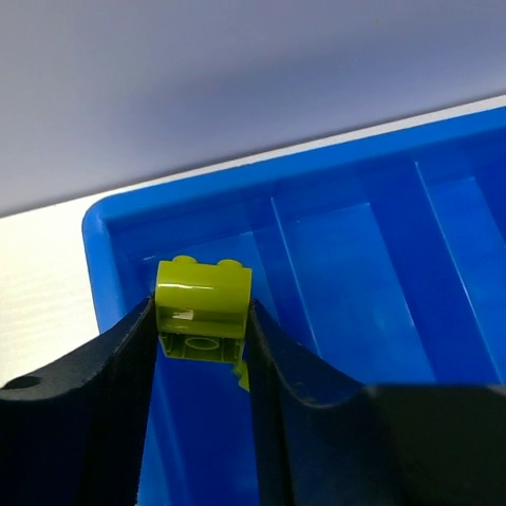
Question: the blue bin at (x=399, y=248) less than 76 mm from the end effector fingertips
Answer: Nope.

